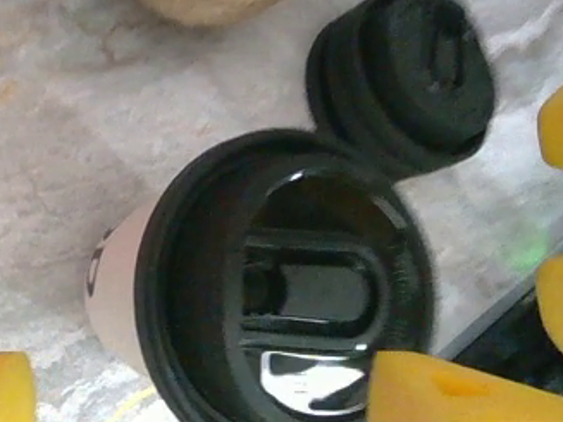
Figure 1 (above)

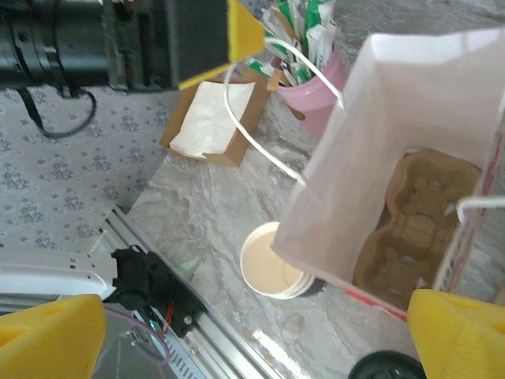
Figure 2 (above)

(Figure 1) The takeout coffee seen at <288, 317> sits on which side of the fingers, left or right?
right
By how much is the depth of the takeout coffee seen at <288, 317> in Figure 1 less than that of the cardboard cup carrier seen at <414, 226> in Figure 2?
22.7cm
